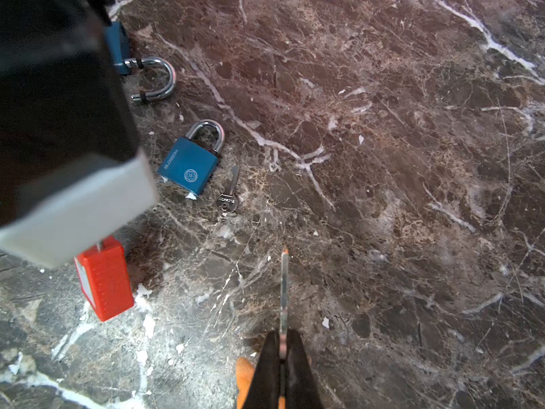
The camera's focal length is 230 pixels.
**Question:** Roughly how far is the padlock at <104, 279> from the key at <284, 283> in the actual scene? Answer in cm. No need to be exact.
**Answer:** 12 cm

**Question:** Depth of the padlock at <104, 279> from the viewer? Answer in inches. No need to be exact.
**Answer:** 6 in

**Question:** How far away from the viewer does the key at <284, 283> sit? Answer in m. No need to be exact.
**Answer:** 0.18 m

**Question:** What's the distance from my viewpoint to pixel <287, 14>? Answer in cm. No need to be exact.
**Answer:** 25 cm

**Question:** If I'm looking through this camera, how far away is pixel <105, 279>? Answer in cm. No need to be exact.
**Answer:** 14 cm

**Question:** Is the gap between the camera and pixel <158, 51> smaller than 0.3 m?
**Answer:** Yes

